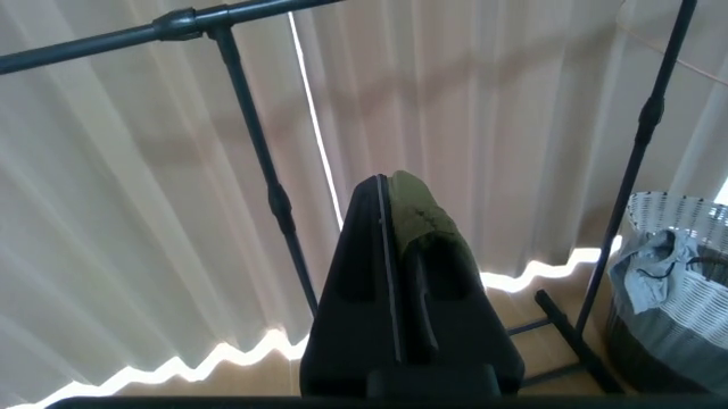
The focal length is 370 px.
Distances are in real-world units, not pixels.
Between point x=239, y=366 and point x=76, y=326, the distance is 494 millimeters.
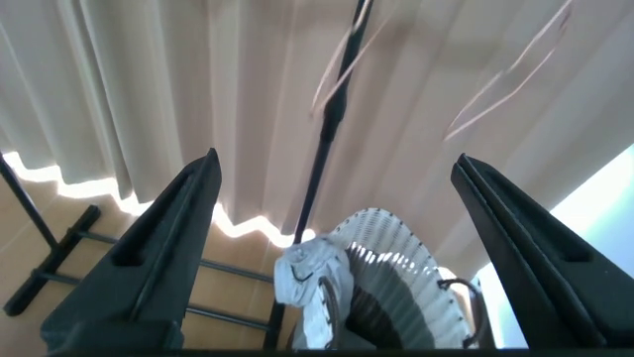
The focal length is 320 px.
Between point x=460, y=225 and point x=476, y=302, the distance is 298 millimeters.
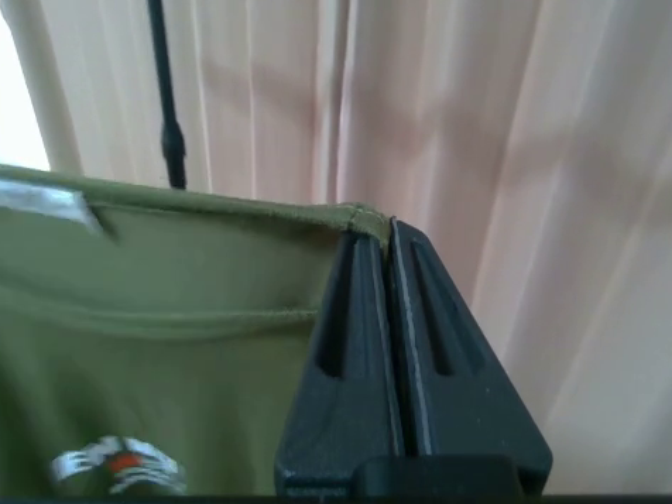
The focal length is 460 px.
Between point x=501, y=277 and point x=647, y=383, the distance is 263 millimeters.
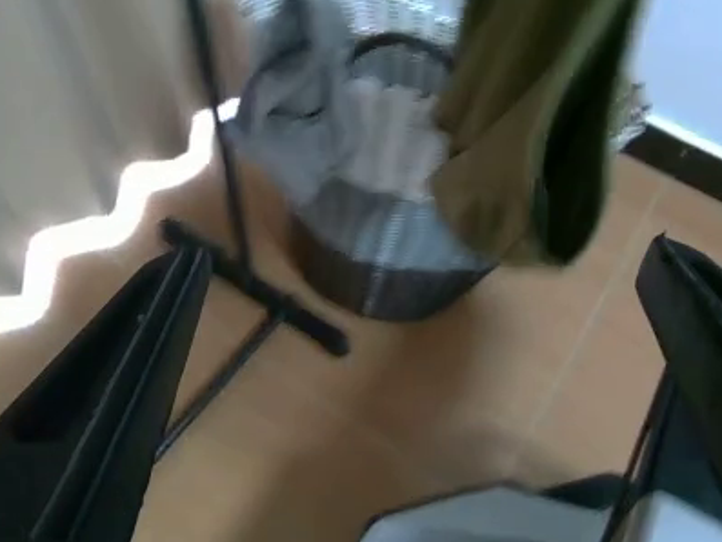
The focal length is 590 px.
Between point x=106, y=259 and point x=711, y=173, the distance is 1126 millimeters.
